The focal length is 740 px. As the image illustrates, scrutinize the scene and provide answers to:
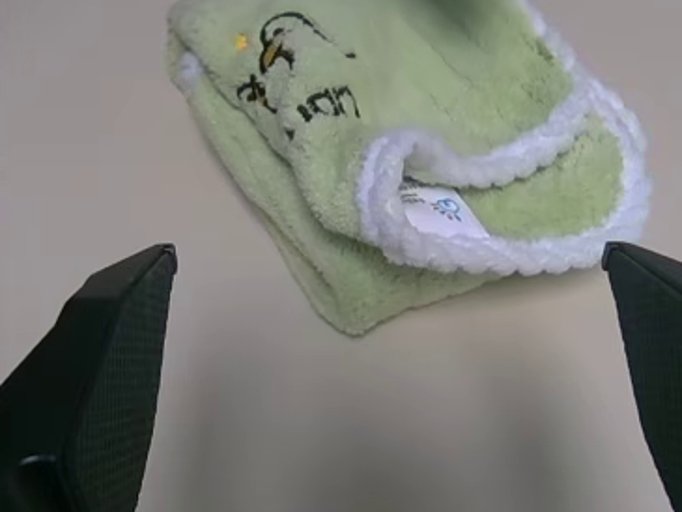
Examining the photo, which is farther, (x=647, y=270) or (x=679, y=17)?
(x=679, y=17)

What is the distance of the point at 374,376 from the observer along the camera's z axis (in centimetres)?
20.8

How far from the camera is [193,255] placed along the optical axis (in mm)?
236

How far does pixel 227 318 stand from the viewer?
219mm

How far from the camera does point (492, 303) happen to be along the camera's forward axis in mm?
225

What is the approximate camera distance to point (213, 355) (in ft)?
0.692

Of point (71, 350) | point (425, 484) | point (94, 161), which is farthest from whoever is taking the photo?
point (94, 161)

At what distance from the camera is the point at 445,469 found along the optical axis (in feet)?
0.627

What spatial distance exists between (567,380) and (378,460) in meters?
0.059

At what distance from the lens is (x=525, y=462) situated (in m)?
0.193

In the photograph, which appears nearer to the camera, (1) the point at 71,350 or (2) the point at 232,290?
(1) the point at 71,350

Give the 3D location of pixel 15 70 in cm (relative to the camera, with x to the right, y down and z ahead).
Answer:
(-13.7, -7.8, 30.4)

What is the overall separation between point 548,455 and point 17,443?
14.9 cm

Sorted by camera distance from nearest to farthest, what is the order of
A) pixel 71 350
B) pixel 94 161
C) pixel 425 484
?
1. pixel 71 350
2. pixel 425 484
3. pixel 94 161

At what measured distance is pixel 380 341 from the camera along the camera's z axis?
216 mm

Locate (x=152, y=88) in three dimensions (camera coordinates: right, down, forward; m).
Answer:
(-0.077, -0.068, 0.295)

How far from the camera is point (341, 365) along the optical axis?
0.690ft

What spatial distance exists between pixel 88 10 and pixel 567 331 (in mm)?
258

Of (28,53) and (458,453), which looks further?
(28,53)

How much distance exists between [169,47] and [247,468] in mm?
195

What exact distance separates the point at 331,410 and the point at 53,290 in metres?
0.094

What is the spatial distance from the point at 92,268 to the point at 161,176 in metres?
0.046

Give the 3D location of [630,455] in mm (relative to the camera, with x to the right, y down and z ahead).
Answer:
(75, 52, 195)
